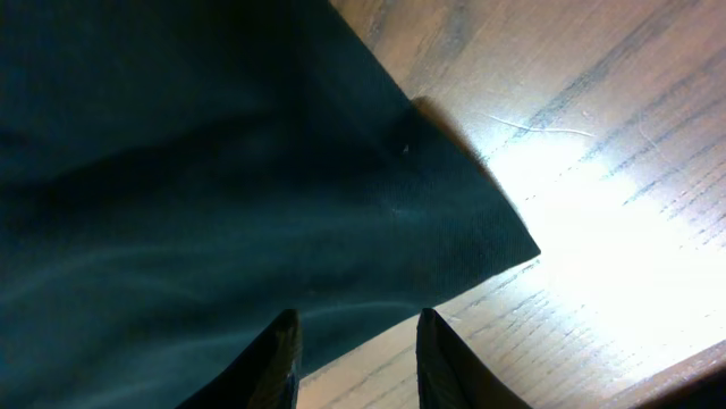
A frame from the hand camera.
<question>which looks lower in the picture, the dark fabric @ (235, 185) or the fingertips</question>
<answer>the fingertips</answer>
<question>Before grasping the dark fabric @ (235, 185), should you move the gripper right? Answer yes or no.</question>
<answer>no</answer>
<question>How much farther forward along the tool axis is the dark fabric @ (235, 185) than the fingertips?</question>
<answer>0.058m</answer>
